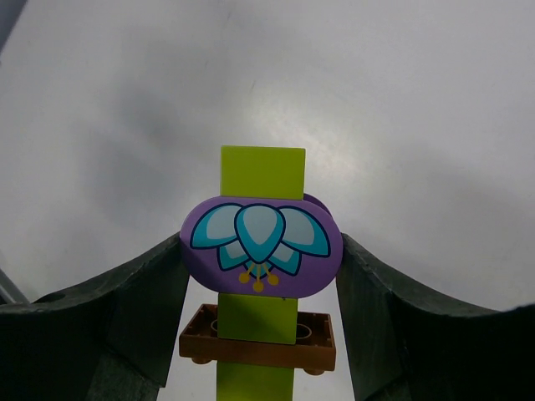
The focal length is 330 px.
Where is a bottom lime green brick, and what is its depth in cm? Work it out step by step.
Position in the image: (242, 382)
Opposite edges: (216, 381), (292, 381)
Size in pixels = 292 - 216 = 76 px
True size ~ 3.0 cm
Distance from the camera = focal length * true size / size in pixels = 330 * 3.0 / 76 = 13.0 cm
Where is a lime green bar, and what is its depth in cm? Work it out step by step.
Position in the image: (255, 171)
Opposite edges: (221, 171), (303, 174)
Size in pixels = sqrt((303 - 221)**2 + (174 - 171)**2) = 82 px
True size ~ 3.0 cm
Distance from the camera = focal length * true size / size in pixels = 330 * 3.0 / 82 = 12.1 cm
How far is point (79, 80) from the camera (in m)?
0.421
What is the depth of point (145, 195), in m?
0.380
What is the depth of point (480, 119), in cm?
28.0
